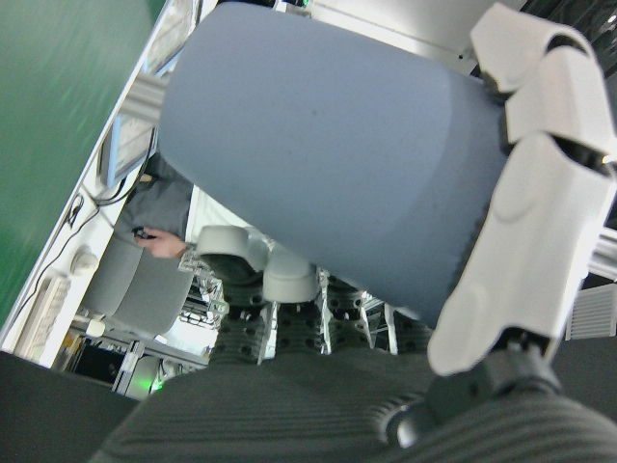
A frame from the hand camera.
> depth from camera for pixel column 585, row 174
Maybe 8.3 cm.
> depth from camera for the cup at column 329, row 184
Maybe 12.7 cm.
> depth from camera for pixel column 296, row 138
Maybe 13.1 cm.
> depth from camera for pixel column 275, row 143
Maybe 13.9 cm.
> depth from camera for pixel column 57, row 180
Maybe 33.3 cm.
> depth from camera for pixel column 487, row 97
Maybe 12.7 cm.
